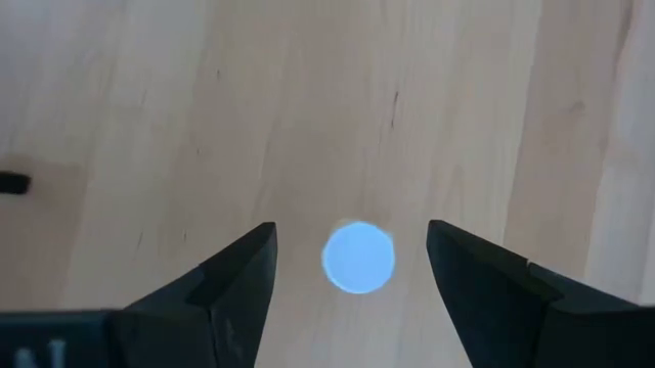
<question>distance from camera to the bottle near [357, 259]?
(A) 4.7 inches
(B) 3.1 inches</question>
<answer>A</answer>
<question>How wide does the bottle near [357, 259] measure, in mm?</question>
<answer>27 millimeters</answer>
